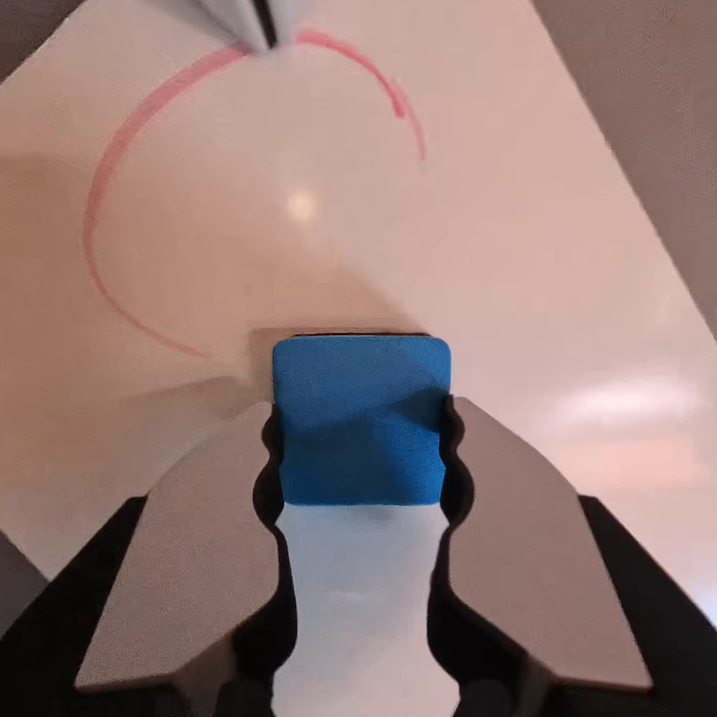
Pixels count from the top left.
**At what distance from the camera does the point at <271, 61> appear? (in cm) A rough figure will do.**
15 cm

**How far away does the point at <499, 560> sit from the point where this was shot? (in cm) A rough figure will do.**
7 cm

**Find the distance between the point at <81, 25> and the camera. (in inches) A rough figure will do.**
6 in

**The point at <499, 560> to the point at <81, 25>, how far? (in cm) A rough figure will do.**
18 cm

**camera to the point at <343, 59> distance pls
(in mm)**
153 mm

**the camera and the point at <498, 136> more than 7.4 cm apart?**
Yes

